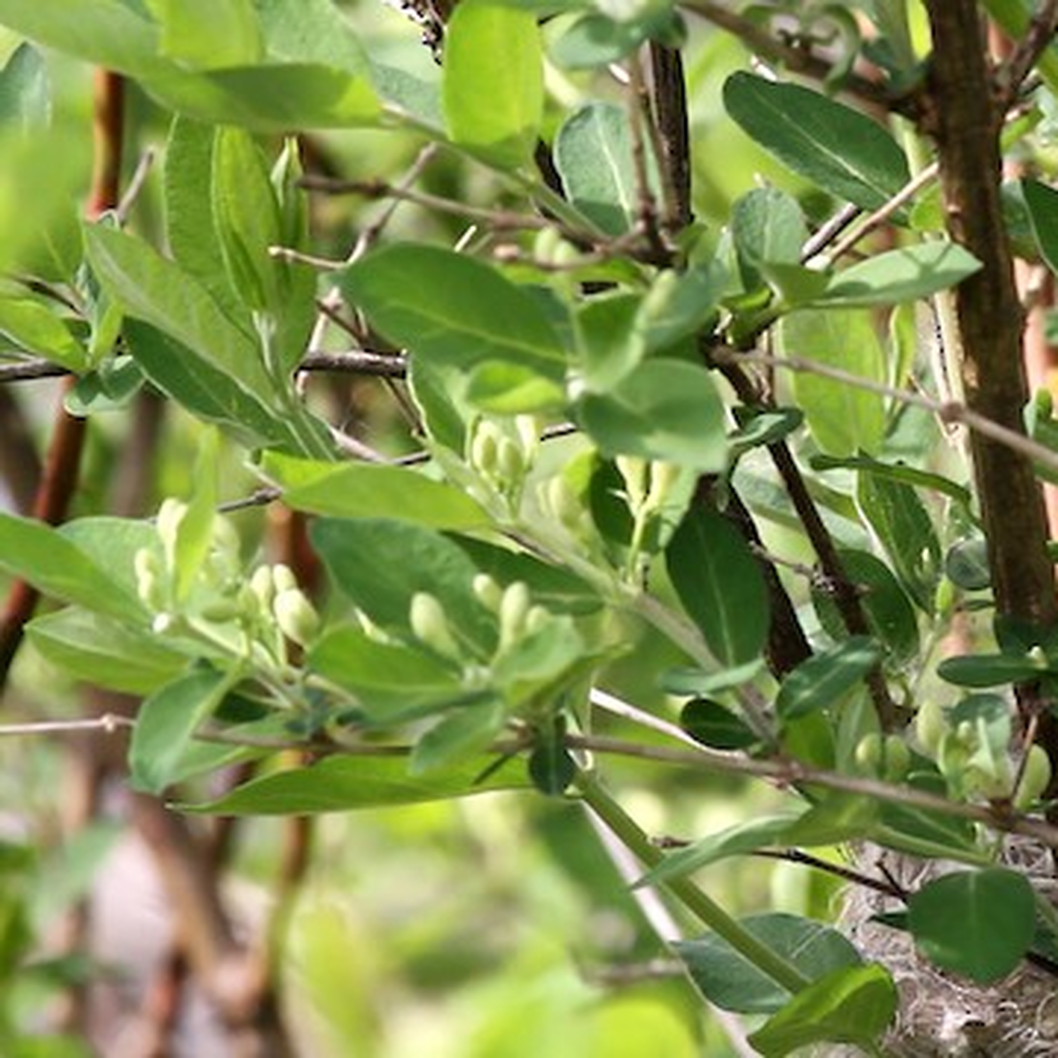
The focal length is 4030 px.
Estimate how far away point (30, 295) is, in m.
0.49
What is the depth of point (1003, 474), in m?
0.46
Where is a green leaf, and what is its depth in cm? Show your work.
Position in the image: (362, 786)
Opposite edges: (177, 806), (527, 774)
Size in the image = √((527 − 177)² + (806 − 774)²) = 351 px
Real size ≈ 4.0 cm
Distance from the camera = focal length × real size ÷ size in the image = 4030 × 4.0 ÷ 351 = 45.9 cm
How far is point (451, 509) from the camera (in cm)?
43.0
